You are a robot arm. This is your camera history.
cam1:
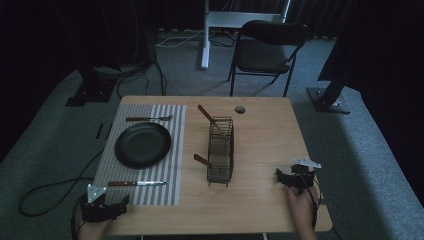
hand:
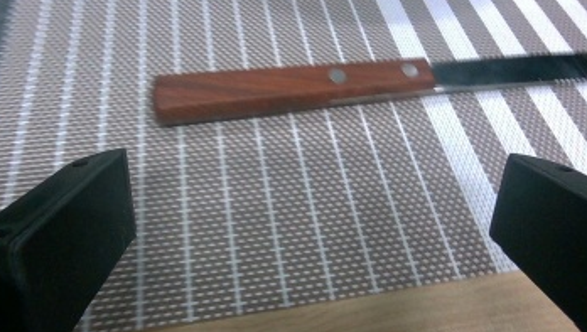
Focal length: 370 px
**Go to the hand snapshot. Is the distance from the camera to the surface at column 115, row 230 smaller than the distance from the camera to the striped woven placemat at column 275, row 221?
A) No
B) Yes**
B

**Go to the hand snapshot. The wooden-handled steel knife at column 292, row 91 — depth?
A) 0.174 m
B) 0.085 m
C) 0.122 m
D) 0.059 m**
C

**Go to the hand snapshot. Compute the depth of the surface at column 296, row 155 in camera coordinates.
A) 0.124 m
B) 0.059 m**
A

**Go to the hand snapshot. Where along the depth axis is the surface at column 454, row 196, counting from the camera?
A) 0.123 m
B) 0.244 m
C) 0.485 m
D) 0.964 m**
A

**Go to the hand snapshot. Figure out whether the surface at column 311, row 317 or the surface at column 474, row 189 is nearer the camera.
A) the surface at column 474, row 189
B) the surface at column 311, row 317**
B

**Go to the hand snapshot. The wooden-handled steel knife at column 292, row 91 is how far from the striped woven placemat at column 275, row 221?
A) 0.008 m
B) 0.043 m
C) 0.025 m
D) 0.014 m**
B

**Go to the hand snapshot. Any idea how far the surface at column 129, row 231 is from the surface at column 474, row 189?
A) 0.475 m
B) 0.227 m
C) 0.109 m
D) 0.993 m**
C

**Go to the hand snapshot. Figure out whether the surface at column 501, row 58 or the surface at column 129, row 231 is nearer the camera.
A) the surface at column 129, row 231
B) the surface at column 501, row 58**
A

